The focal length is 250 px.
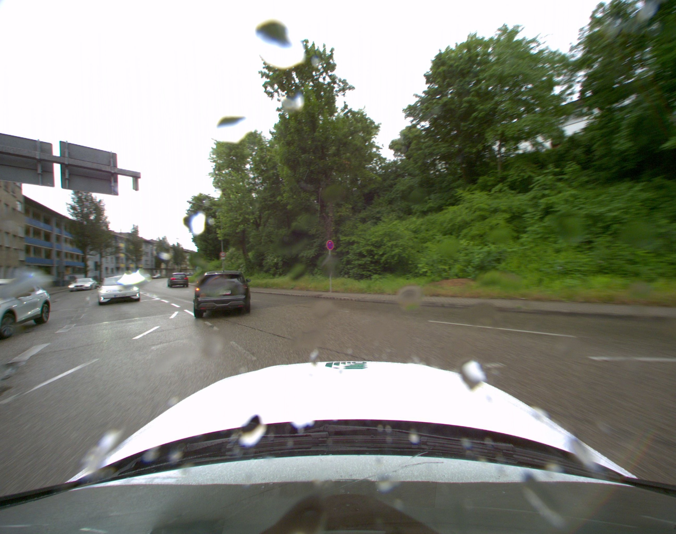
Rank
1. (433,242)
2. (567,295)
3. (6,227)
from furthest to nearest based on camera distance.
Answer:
(6,227)
(433,242)
(567,295)

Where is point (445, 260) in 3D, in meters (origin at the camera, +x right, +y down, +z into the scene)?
(6.24, -0.31, 15.31)

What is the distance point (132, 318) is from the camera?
9014mm

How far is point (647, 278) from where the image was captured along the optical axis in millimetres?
9736

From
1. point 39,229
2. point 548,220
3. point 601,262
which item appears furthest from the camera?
point 39,229

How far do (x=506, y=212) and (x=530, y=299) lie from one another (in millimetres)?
8514

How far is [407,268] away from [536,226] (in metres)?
7.11

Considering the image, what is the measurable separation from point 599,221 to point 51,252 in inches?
2672

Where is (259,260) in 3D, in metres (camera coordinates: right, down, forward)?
(-10.10, -0.55, 30.73)

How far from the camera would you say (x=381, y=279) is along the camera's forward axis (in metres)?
16.2

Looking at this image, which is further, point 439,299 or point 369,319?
point 439,299

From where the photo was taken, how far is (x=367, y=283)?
578 inches

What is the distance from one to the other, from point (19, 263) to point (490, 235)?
4664 cm

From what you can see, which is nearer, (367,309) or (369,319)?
(369,319)

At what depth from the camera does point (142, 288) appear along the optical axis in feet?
48.9

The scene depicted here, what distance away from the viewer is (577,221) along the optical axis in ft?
40.9

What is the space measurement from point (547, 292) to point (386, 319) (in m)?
6.87

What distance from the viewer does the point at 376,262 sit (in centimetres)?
2047

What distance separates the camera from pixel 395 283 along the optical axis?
14490mm

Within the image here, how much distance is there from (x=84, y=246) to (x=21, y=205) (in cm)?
1118

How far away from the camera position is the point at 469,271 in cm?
1354

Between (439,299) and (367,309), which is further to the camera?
(439,299)

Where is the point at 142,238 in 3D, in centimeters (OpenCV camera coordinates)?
(-5351, -713, 6738)
